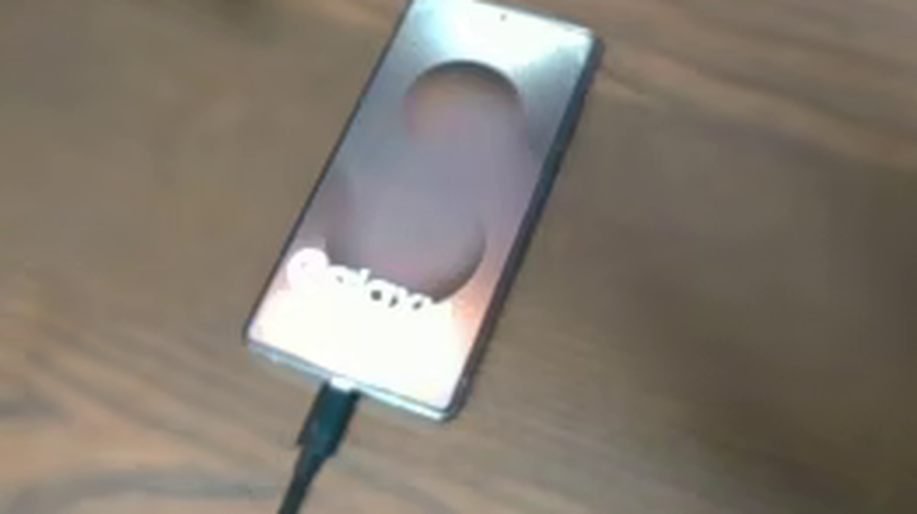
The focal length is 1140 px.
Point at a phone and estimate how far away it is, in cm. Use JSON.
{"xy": [383, 291], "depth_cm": 40.0}
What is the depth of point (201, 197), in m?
0.423
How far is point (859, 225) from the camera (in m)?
0.413
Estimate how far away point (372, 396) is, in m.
0.383
